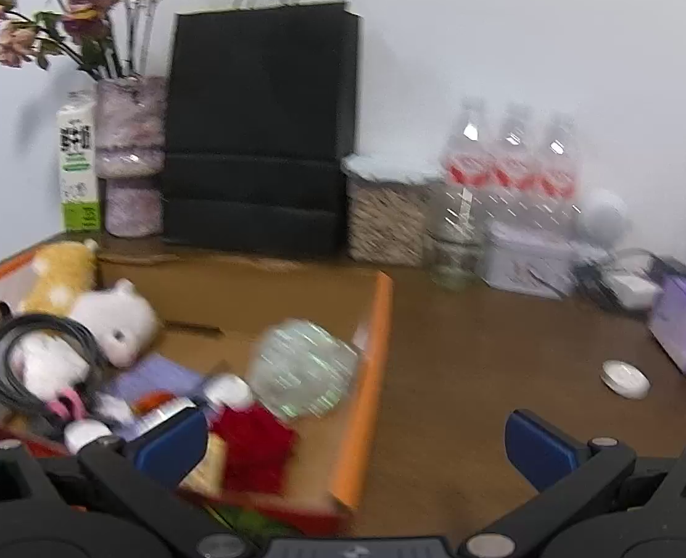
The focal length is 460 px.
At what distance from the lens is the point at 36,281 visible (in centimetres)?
32.3

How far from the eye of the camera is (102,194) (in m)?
0.670

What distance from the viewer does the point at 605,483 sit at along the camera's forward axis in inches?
2.64

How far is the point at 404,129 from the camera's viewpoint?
2.035 ft

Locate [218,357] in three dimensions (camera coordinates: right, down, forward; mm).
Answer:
(-100, 62, 355)

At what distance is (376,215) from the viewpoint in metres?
0.562

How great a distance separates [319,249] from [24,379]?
396 mm

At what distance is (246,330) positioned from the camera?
38.4cm

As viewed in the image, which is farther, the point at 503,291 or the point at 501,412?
the point at 503,291

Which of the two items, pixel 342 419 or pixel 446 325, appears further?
pixel 446 325

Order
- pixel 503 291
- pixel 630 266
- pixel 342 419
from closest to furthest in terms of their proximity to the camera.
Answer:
pixel 342 419 → pixel 503 291 → pixel 630 266

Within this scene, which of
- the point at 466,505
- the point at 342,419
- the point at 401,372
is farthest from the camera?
the point at 401,372

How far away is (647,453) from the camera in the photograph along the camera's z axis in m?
0.257

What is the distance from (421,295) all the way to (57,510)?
459 millimetres

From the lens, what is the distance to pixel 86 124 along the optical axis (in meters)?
0.616

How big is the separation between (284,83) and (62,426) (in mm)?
450

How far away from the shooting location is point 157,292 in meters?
0.383

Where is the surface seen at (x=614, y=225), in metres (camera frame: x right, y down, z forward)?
(0.365, -0.077, 0.540)

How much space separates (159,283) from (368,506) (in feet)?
0.853

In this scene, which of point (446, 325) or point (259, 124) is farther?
point (259, 124)

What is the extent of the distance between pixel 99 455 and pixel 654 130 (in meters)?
0.725

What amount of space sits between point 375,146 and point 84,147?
0.457 m

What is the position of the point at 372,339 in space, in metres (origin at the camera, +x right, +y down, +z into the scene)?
(0.017, 0.034, 0.255)
